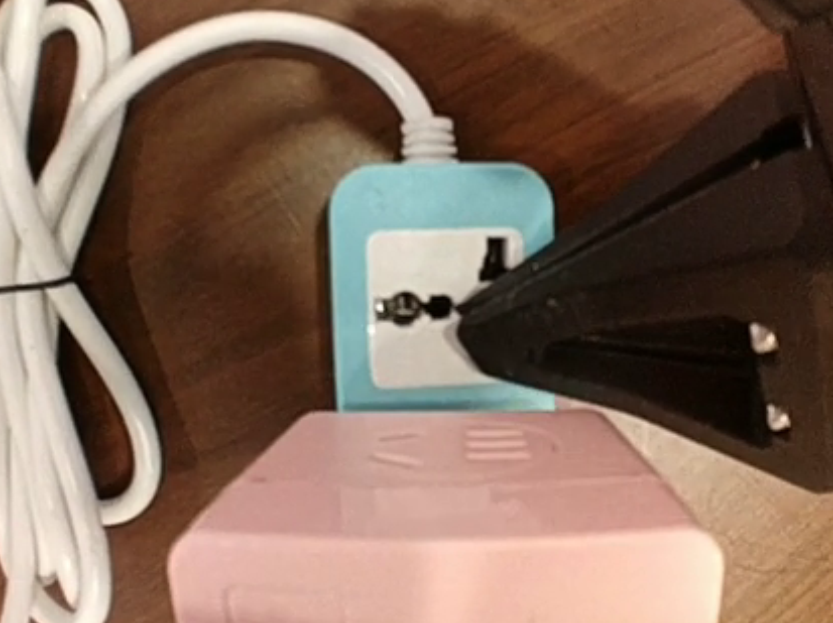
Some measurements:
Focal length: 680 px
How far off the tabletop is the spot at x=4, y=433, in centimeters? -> 1.9 cm
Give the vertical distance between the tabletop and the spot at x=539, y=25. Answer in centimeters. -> 0.0 cm
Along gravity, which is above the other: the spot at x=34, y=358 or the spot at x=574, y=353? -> the spot at x=574, y=353
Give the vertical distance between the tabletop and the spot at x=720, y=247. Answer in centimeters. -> 9.2 cm
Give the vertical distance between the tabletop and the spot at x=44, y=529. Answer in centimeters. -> 2.8 cm
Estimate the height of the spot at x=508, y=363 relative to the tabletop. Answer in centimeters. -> 4.4 cm
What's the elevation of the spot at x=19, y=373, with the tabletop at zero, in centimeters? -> 2.4 cm
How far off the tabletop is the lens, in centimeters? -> 17.3 cm
